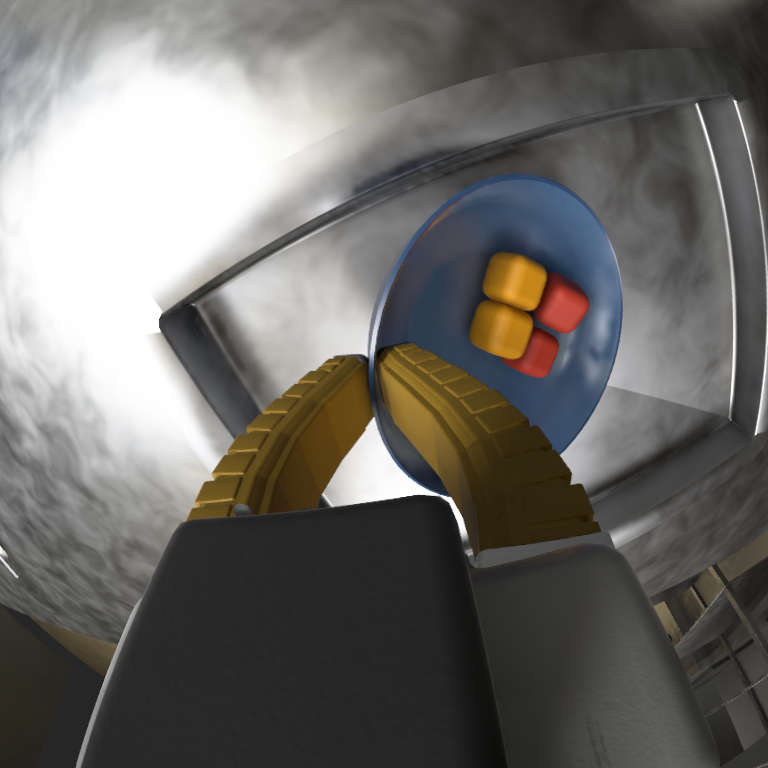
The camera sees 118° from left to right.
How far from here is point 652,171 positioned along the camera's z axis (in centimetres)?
19.7

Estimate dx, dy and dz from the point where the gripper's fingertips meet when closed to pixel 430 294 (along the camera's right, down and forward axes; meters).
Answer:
(0.029, -0.048, 0.034)

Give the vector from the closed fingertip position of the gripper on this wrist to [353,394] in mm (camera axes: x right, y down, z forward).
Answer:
(-8, 6, -23)

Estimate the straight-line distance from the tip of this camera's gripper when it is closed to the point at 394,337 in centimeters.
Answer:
3.8

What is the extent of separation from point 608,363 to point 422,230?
0.557ft

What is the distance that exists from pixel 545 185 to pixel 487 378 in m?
0.129

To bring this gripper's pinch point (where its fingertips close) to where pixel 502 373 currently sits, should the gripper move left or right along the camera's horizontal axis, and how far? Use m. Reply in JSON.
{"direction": "right", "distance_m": 0.084}

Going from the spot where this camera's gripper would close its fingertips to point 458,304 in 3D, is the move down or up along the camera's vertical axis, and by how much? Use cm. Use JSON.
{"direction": "up", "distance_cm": 4.4}

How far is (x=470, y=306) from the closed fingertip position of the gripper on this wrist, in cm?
8.5

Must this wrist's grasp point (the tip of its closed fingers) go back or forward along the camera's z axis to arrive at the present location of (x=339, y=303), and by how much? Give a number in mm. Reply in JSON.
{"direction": "forward", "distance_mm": 72}

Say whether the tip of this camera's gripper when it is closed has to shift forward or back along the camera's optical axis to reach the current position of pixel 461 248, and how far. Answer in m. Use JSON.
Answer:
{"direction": "forward", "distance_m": 0.030}

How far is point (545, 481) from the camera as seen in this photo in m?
0.073

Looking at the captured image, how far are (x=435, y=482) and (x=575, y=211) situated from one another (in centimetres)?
16.9

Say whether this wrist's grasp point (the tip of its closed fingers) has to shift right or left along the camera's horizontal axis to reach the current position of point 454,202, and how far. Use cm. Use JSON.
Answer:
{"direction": "right", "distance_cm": 3.2}

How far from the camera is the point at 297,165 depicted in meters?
0.164

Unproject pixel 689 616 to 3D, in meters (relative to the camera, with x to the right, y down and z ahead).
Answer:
(1.724, 1.312, 1.314)

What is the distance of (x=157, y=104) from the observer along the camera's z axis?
0.176 meters

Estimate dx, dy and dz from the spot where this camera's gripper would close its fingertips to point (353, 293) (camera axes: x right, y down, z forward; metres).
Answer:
(-0.016, -0.057, 0.069)

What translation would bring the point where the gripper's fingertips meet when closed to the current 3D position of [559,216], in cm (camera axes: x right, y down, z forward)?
(10.4, -9.3, 1.4)

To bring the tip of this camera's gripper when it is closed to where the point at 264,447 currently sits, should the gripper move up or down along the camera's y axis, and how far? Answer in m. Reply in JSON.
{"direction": "down", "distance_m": 0.021}
